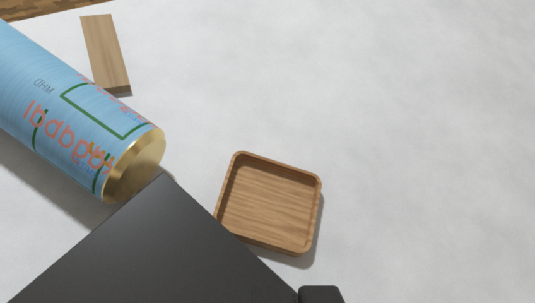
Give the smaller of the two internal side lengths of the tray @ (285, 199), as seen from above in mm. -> About 54 millimetres
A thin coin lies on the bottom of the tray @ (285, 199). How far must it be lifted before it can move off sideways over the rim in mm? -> About 9 millimetres
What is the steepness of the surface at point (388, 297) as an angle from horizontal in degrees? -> About 0°
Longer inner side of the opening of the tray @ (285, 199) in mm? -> About 61 millimetres
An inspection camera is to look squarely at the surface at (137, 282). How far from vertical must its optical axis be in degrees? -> About 0°
